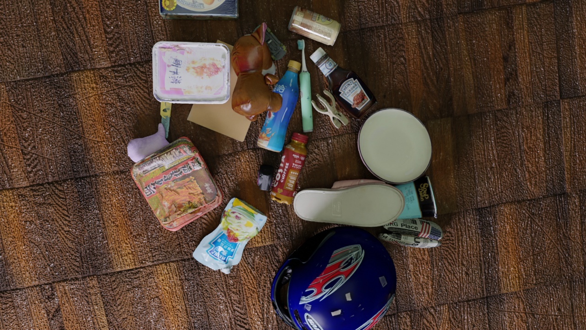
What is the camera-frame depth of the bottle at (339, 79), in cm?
102.6
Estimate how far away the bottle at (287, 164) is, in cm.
103.5
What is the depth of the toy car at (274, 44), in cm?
100.4
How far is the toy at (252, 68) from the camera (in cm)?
96.2
